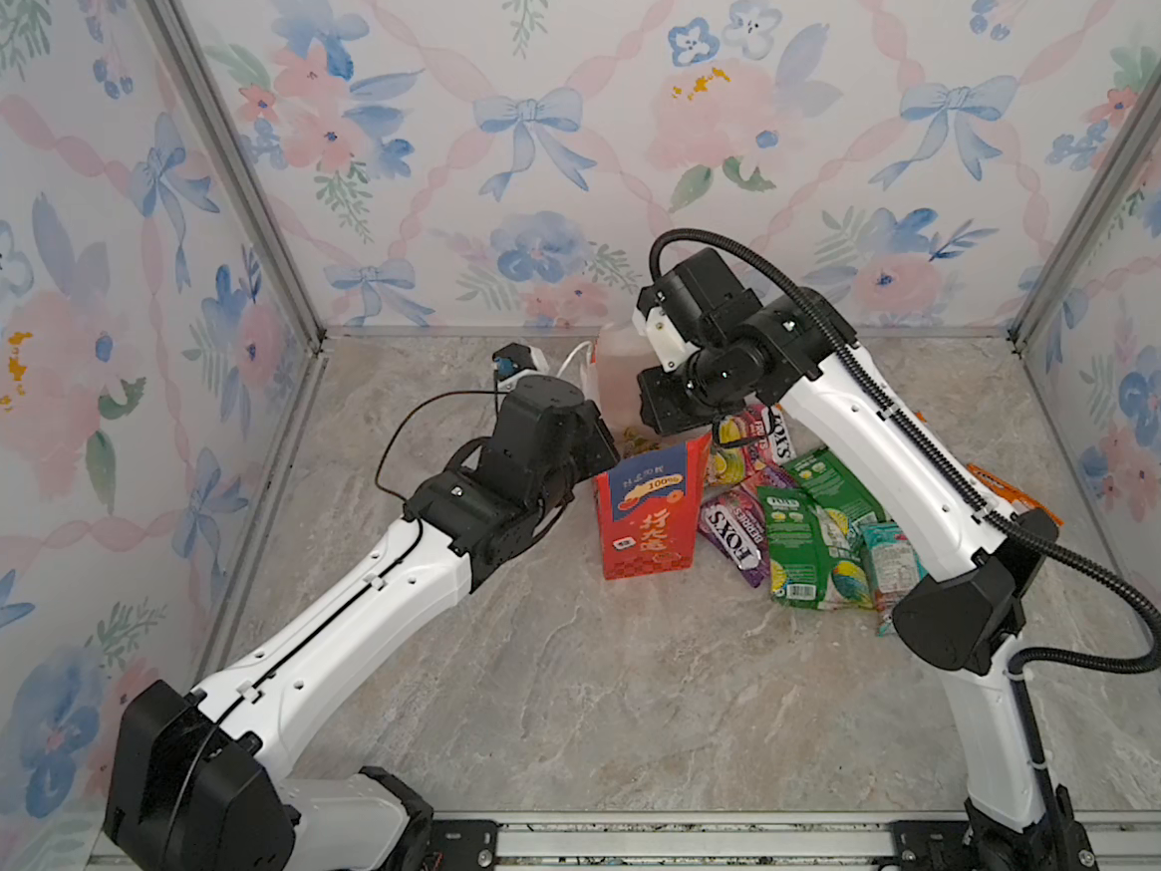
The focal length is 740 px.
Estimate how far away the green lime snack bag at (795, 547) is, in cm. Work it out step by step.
Opposite edges: (789, 486), (801, 608)
Real size ≈ 16.3 cm
Size in the image = √((801 − 789)² + (608 − 486)²) = 123 px
Distance from the camera = focal length × real size ÷ size in the image = 740 × 16.3 ÷ 123 = 98.1 cm
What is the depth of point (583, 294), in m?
1.212
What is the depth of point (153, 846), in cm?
42.3
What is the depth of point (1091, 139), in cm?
100.6
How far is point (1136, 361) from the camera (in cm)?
100.5
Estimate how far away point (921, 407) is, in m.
1.137
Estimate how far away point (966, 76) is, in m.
0.945
